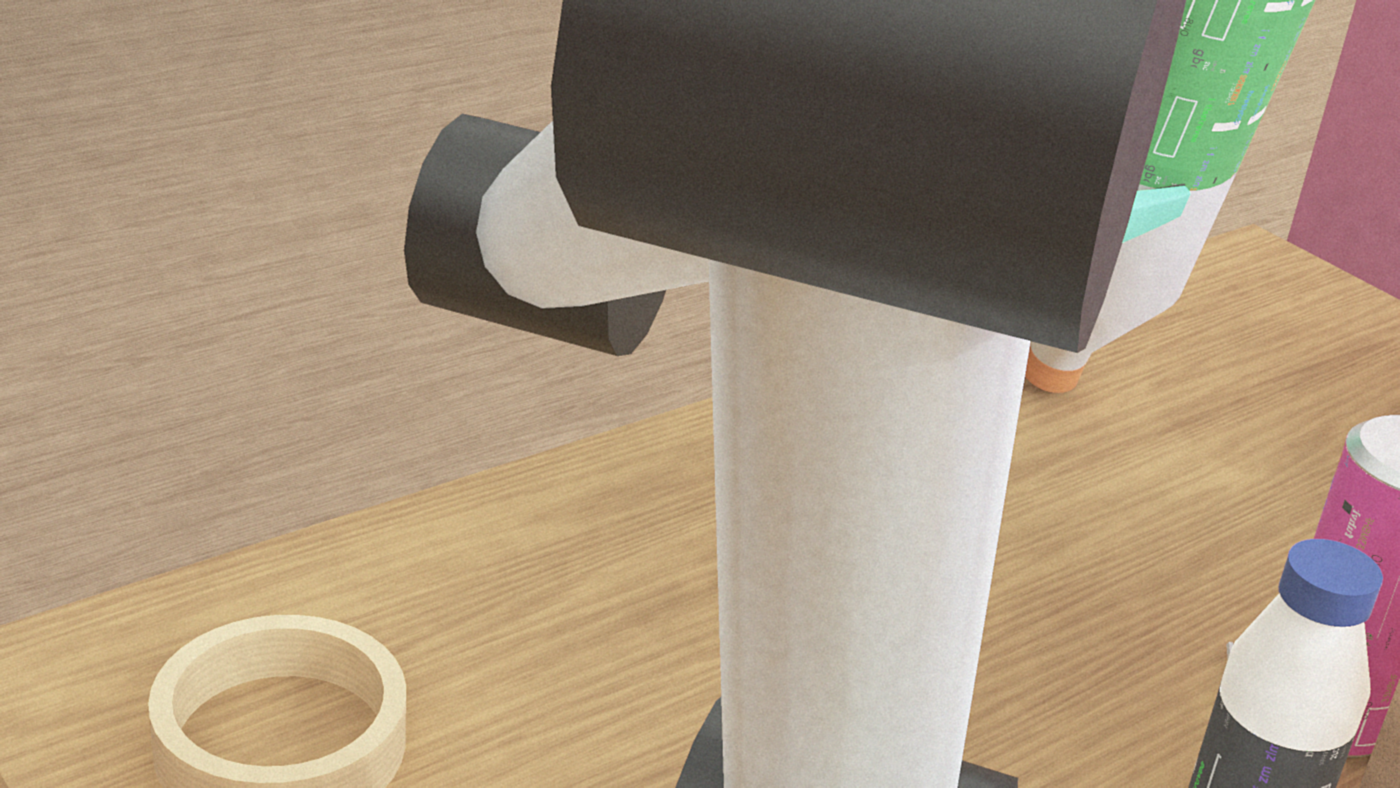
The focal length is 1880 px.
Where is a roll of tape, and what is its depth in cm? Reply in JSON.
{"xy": [276, 657], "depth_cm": 73.0}
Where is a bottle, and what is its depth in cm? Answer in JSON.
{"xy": [1295, 677], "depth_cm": 61.2}
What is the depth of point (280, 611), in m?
0.768
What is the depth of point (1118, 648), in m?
0.799
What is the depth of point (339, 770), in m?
0.662
